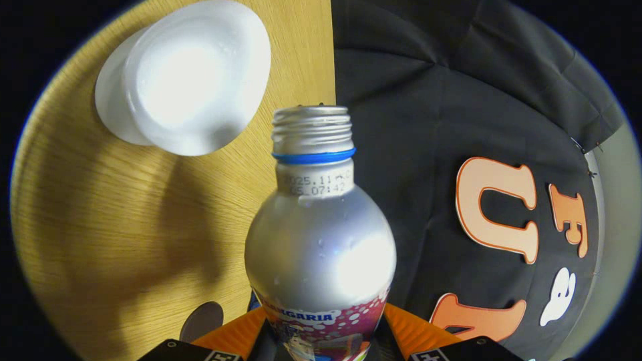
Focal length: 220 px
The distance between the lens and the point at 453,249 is 14.4 in.
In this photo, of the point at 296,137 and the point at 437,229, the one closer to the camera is the point at 296,137.
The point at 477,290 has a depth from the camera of 12.3 in.
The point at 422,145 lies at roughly 17.9 in from the camera.
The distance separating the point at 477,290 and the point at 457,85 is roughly 21.6 in.
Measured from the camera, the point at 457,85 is 15.8 in away.
